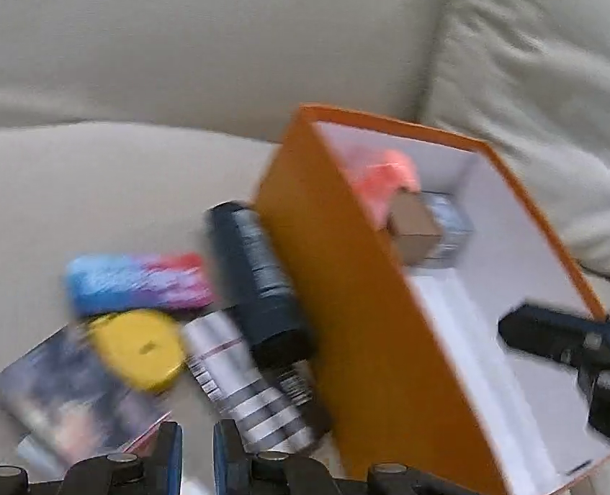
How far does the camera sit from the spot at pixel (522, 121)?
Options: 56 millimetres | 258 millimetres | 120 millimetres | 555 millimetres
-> 555 millimetres
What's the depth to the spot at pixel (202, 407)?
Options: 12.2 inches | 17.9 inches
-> 12.2 inches
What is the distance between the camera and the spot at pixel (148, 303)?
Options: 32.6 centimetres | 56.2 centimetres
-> 32.6 centimetres
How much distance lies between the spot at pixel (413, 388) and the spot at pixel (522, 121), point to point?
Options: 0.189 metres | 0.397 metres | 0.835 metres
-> 0.397 metres
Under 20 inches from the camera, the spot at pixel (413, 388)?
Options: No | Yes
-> Yes
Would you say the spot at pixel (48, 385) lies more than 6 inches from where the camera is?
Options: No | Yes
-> Yes
